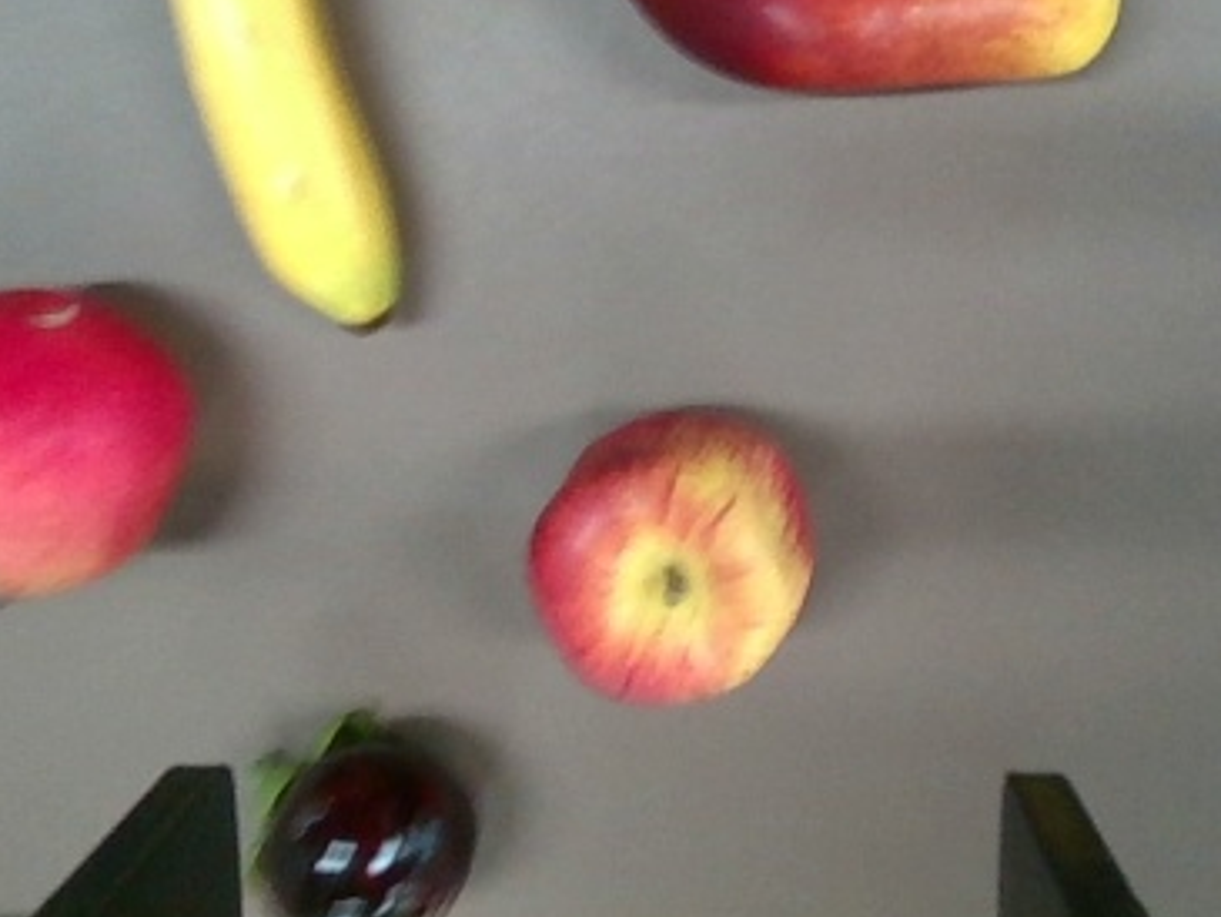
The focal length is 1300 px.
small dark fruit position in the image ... (362, 841)
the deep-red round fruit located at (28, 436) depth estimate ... 0.315 m.
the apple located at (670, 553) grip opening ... 0.071 m.
